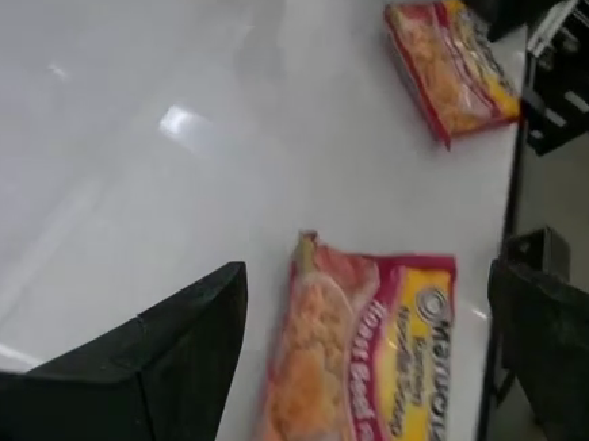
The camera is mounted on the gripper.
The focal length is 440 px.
### fingertips to the red noodle packet @ (x=359, y=346) under 66 millimeters?
no

